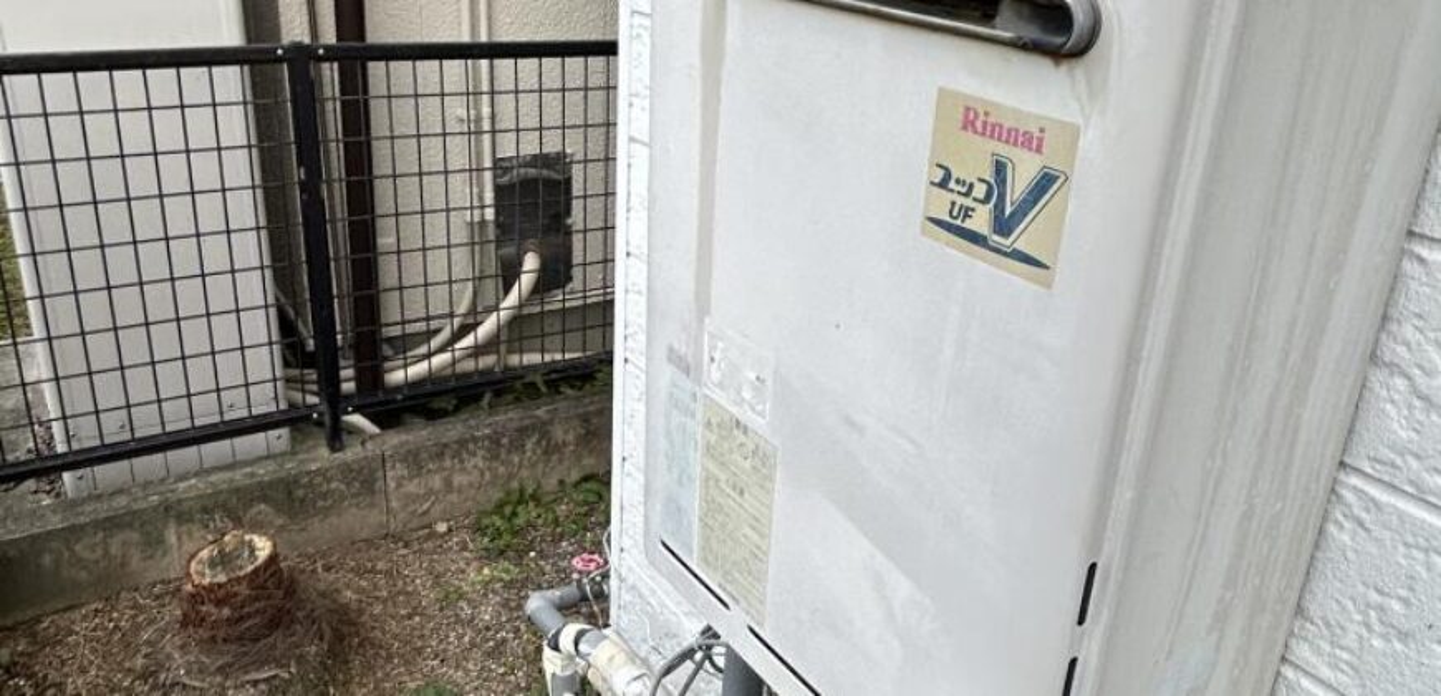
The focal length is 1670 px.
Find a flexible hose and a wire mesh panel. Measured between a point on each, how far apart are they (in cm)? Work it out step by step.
Flexible hose: at (461, 345), depth ≈ 352.6 cm
Wire mesh panel: at (467, 211), depth ≈ 350.9 cm
Gap across the image ≈ 28.3 cm
Depth gap = 352.6 − 350.9 = 1.7 cm
Distance = √(gap across the image² + depth gap²) = √(28.3² + 1.7²) = 28.4 cm
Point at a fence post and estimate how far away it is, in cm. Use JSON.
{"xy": [313, 232], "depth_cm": 314.6}
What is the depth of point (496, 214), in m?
3.525
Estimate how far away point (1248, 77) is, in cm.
162.0
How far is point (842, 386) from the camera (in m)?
1.856
